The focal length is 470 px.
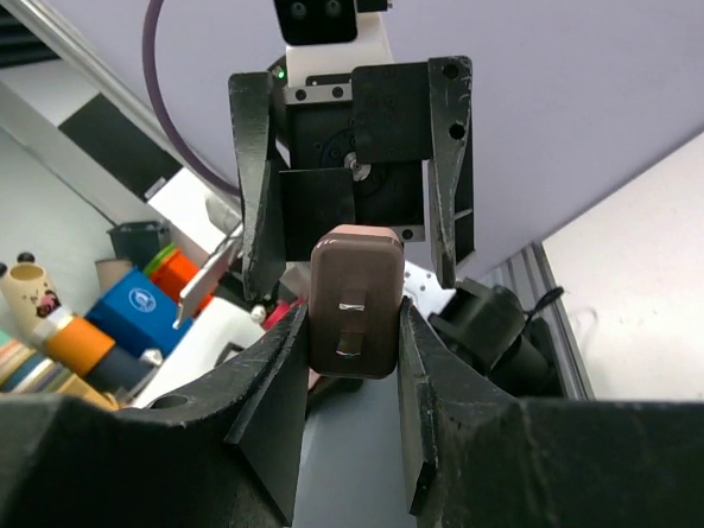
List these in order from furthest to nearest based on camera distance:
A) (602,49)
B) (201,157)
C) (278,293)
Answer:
1. (278,293)
2. (201,157)
3. (602,49)

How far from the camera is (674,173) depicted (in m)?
0.599

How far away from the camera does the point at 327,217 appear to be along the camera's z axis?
249 millimetres

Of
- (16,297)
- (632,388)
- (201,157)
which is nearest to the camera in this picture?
(632,388)

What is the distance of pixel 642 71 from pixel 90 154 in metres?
0.934

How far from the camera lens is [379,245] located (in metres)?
0.132

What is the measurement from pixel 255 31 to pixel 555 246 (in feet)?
1.768

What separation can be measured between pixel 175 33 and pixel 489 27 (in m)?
0.443

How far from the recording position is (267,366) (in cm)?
9.5

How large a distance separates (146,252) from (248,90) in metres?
2.968

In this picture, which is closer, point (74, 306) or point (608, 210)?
point (608, 210)

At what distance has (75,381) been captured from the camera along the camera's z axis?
2.319 m

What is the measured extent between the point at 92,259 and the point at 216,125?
2.485 m

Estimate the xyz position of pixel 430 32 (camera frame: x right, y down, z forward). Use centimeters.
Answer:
(10.7, -31.5, 62.4)

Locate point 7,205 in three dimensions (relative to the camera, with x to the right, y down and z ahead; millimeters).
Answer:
(-1953, -331, 2693)

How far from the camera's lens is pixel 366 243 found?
5.23 inches

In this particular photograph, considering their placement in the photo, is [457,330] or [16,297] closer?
[457,330]

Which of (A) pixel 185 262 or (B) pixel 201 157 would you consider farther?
(A) pixel 185 262

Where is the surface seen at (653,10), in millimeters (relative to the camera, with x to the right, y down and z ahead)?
(383, -323, 567)

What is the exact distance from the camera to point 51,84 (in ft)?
9.677

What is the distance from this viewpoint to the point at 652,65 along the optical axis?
59.9cm

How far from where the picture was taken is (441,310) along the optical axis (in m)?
0.492

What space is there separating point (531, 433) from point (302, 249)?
0.226 metres
